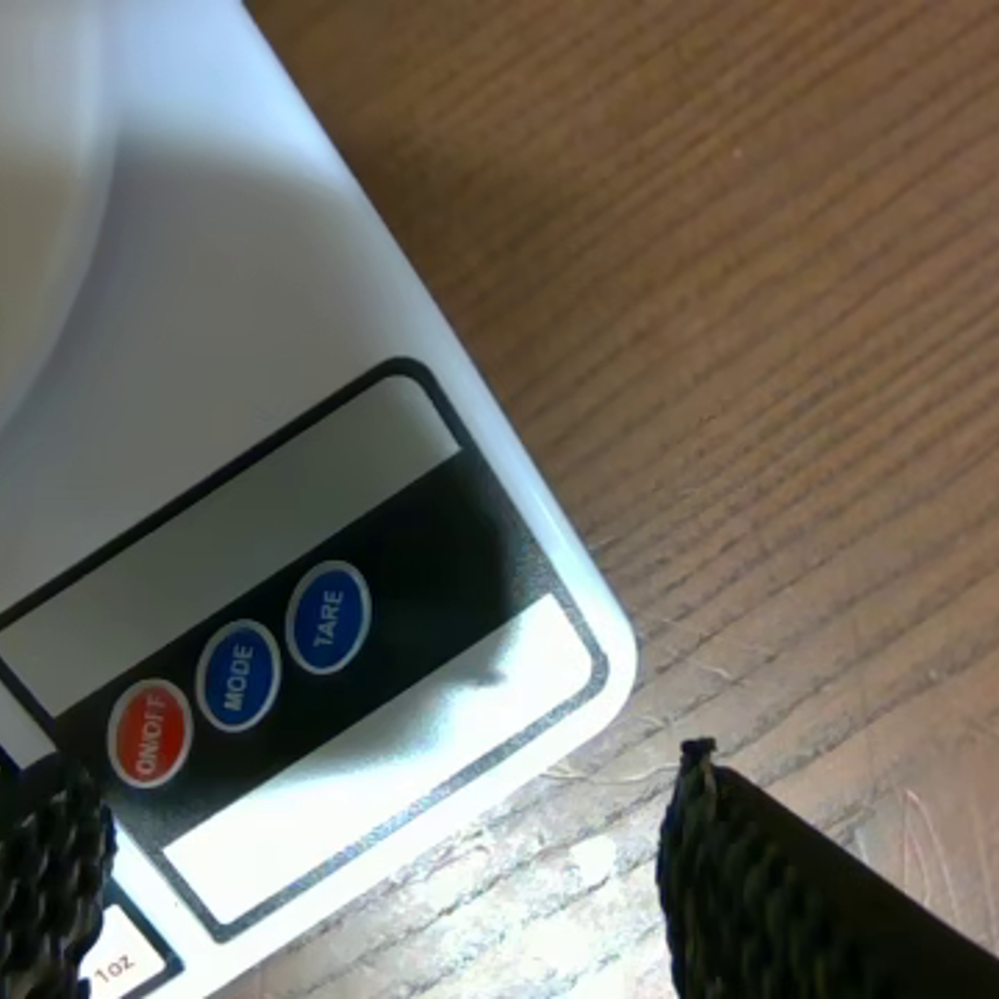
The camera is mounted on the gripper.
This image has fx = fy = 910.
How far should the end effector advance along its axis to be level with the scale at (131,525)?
0.030 metres ahead.
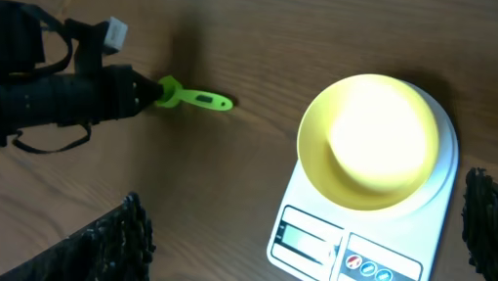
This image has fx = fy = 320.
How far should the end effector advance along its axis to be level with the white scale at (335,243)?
0.150 metres ahead.
